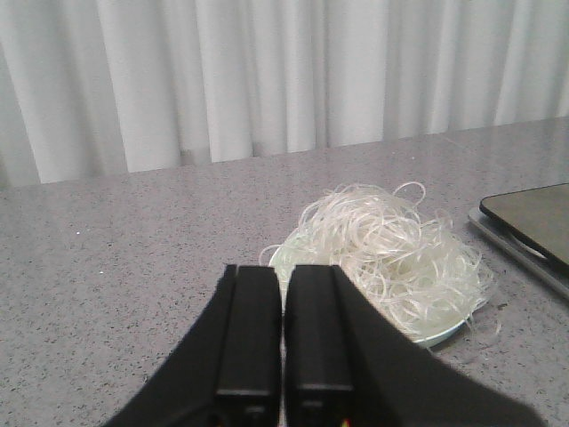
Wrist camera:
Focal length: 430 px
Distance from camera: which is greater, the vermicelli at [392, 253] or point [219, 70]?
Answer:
point [219, 70]
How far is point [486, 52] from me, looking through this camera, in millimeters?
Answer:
765
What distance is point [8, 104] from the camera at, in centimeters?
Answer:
64.9
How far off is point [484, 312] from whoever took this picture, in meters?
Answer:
0.365
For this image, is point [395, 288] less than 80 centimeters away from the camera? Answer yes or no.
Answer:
Yes.
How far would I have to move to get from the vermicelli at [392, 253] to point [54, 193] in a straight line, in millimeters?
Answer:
522
